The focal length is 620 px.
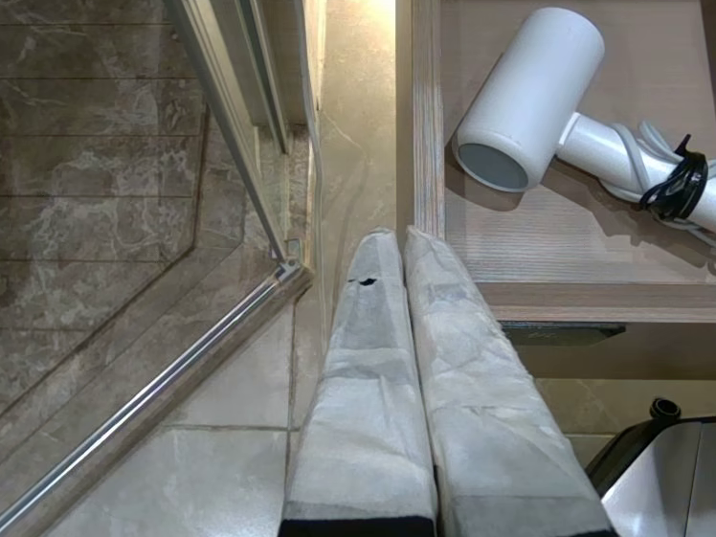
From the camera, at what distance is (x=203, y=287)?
2.224 feet

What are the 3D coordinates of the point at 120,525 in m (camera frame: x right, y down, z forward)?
(-0.241, 0.261, 0.635)

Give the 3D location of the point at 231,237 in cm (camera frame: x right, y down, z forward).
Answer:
(-14.1, -3.3, 70.8)

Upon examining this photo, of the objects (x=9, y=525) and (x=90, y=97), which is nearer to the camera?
(x=9, y=525)

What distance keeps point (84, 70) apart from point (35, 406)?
0.401 meters

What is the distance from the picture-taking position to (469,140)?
1.371 ft

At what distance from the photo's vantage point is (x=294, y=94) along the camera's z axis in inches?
25.58

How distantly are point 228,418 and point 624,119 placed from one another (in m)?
0.469

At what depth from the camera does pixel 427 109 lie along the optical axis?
35.0 cm

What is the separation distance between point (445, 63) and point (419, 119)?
17.4 centimetres

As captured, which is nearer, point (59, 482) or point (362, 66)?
point (59, 482)

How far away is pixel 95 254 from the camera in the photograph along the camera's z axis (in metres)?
0.698

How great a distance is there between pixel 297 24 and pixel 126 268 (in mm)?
325

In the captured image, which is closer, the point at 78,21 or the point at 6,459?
the point at 6,459

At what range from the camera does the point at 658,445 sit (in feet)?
1.476

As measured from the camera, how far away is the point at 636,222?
46.1 cm

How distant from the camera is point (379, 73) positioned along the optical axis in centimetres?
78.2

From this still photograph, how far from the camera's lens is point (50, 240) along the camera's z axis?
2.303 ft

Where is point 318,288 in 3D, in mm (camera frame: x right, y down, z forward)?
(-44, 24, 707)

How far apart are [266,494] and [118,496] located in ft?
0.502

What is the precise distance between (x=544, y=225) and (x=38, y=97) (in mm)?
620
